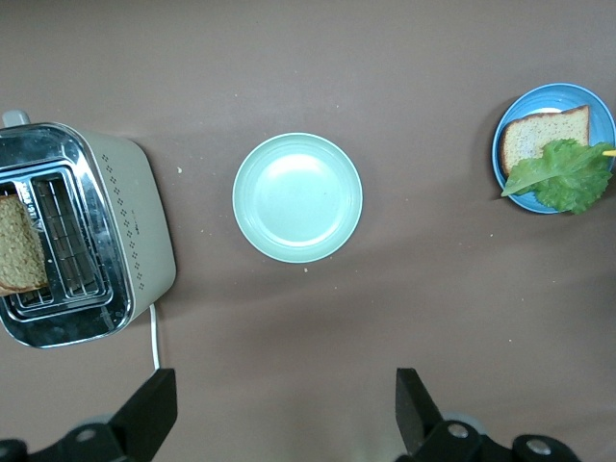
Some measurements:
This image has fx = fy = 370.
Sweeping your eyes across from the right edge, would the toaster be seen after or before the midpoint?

After

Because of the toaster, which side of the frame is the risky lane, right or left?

Left

